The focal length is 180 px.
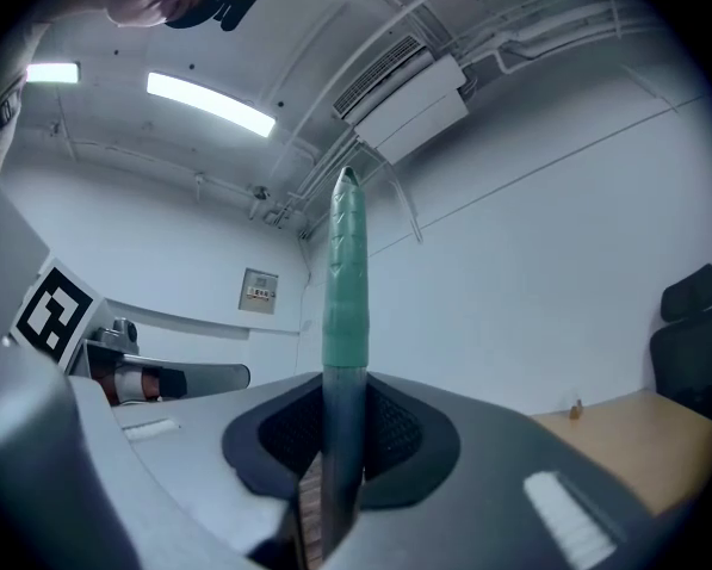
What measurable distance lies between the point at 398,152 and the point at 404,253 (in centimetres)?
96.1

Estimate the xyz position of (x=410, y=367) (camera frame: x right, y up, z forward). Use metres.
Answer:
(0.402, -0.600, 1.219)

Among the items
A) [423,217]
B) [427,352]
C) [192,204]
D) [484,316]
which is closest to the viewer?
[484,316]

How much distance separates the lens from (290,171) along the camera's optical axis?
196.4cm

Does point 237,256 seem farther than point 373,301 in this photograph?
Yes

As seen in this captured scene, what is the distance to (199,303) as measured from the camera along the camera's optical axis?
1627mm

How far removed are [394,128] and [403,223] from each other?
0.84 meters

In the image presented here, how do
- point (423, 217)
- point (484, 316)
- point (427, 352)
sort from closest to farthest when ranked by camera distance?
point (484, 316) < point (427, 352) < point (423, 217)

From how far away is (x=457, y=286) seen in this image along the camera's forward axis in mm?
1139

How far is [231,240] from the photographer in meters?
2.06

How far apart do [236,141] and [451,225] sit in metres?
2.34

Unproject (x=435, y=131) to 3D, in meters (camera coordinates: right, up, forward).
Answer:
(0.707, 1.318, 1.219)

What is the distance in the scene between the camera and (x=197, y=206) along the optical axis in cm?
178.7

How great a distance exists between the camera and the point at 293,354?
7.442 feet

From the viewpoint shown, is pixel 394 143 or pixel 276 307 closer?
pixel 394 143

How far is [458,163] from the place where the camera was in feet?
4.20

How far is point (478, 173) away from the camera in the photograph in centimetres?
113.6

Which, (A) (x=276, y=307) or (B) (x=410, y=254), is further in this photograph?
(A) (x=276, y=307)

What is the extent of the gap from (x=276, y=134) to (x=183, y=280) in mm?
1897

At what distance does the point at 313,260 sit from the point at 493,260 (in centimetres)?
234.5

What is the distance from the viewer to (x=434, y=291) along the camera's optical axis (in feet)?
4.10

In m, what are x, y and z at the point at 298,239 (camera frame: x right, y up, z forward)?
(-0.938, 0.760, 2.828)

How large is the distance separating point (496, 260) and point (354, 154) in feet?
5.61
